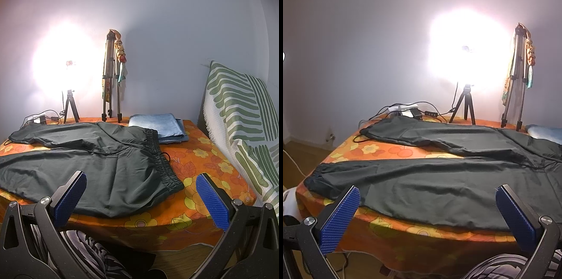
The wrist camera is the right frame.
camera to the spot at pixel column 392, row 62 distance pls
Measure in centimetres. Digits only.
72.1
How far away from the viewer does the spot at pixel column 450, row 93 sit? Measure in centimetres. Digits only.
73.2
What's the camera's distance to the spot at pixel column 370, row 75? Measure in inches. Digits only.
30.7
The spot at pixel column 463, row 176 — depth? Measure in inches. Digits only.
14.9
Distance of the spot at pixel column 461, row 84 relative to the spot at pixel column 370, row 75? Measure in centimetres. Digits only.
47.4
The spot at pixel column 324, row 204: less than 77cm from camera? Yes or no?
Yes.
